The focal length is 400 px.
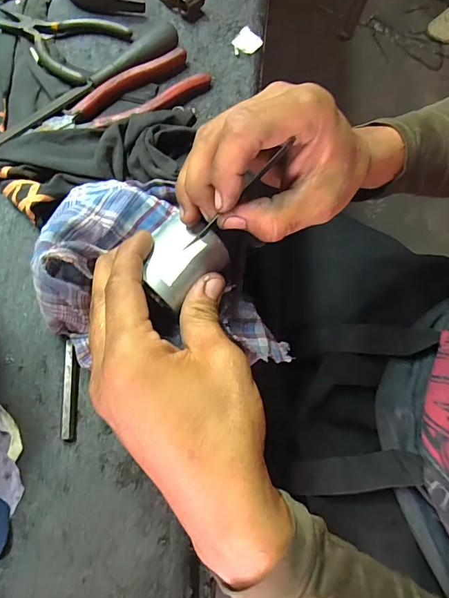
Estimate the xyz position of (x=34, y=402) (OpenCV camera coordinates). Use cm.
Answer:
(-12.8, 6.6, 26.7)

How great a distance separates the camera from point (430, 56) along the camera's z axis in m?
1.568

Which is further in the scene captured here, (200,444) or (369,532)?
(369,532)

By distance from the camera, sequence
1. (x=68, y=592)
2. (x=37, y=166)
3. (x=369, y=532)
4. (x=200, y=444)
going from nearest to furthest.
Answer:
(x=200, y=444)
(x=68, y=592)
(x=37, y=166)
(x=369, y=532)

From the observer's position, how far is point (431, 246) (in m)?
1.309

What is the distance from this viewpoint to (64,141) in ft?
0.990

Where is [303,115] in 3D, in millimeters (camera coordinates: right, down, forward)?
(40, -96, 197)

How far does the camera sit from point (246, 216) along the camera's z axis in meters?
0.221

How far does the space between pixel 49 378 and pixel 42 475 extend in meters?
0.058

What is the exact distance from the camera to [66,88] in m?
0.321

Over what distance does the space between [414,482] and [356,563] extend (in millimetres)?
201

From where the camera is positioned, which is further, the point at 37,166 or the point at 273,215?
the point at 37,166

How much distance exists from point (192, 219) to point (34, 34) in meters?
0.277

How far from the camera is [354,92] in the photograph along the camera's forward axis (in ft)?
5.175

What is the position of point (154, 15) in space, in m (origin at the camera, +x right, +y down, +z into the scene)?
(-0.073, -0.295, 0.365)

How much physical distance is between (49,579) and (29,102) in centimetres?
35.0

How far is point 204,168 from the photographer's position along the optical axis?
0.212m

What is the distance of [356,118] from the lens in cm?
159.9

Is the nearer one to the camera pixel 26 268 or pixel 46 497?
pixel 46 497

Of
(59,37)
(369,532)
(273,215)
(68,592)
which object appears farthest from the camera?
(369,532)

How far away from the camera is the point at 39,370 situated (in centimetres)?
27.3

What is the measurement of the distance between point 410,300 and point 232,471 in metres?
0.386
